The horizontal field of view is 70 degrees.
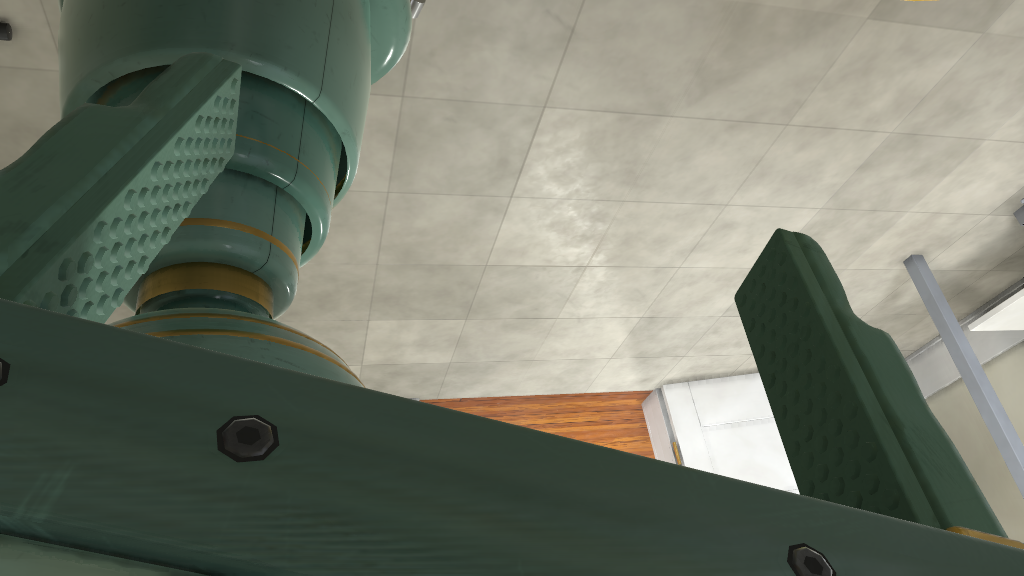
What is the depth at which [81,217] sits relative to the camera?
3.61 inches

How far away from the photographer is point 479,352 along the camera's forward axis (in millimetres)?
2535

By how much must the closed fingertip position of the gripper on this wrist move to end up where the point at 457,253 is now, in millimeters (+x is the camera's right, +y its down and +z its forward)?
(-149, -74, 1850)

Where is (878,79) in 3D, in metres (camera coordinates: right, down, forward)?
(0.831, -0.473, 1.659)

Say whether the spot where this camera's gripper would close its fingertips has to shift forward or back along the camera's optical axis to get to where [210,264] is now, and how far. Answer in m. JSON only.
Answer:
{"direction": "forward", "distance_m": 0.538}

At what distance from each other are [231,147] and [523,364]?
2.548 m

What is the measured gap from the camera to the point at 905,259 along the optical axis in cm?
241.6

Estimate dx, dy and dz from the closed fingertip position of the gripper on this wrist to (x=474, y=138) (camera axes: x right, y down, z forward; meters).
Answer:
(-0.083, -0.313, 1.477)

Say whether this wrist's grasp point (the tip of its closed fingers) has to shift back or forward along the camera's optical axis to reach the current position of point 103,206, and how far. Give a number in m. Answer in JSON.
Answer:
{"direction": "back", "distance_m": 0.057}

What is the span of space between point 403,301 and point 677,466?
2.129 meters

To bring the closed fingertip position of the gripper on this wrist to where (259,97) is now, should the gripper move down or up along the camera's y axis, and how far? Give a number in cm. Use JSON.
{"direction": "up", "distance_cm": 17.2}

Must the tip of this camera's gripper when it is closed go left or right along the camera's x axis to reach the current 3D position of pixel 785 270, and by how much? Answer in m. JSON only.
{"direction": "right", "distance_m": 0.055}

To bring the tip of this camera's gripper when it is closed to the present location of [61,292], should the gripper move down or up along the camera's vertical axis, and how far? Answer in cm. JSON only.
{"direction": "down", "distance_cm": 2.1}

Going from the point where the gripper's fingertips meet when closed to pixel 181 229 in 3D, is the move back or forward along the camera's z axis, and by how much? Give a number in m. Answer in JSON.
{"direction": "forward", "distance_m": 0.525}

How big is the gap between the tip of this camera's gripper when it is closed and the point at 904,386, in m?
0.080

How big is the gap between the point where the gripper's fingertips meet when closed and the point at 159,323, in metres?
0.490

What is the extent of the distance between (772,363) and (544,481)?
0.090m

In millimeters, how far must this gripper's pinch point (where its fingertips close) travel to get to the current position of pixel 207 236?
598

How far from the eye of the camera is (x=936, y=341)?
3033mm

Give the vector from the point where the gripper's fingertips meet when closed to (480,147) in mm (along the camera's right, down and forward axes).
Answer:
(-71, -298, 1505)
